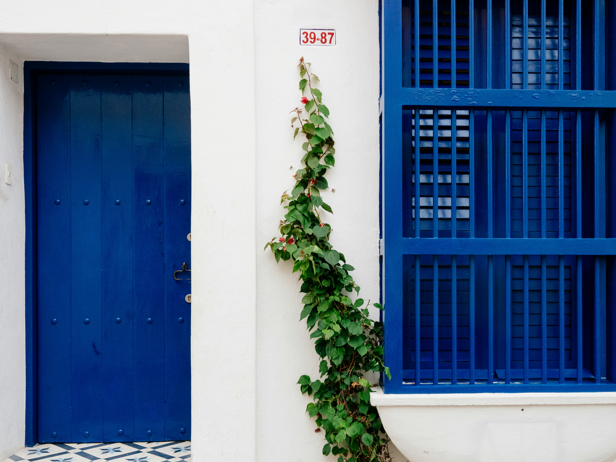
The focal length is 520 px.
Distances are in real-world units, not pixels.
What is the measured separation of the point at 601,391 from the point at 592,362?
0.19m

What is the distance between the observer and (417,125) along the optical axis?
246 cm

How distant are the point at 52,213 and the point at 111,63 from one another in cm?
93

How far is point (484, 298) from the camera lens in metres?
2.67

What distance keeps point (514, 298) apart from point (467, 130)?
36.2 inches

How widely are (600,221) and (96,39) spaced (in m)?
2.72

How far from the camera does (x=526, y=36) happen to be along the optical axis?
2.46m

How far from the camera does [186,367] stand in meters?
3.06

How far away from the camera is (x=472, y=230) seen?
97.1 inches

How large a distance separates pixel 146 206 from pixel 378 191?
136cm

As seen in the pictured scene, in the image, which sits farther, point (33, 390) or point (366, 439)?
point (33, 390)

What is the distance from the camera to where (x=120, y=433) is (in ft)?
10.0

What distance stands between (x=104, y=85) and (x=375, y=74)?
1.60 metres

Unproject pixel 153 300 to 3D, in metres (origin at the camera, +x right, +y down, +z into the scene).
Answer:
(-0.89, 0.40, 3.08)

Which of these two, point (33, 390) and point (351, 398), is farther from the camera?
point (33, 390)

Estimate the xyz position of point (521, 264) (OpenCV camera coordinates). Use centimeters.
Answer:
(112, 17, 267)

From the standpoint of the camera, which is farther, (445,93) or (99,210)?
(99,210)

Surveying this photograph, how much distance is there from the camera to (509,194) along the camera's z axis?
250 centimetres

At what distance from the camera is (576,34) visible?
249 centimetres

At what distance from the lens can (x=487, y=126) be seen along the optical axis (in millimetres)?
2486

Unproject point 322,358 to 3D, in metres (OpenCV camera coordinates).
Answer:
(0.08, 0.66, 2.68)
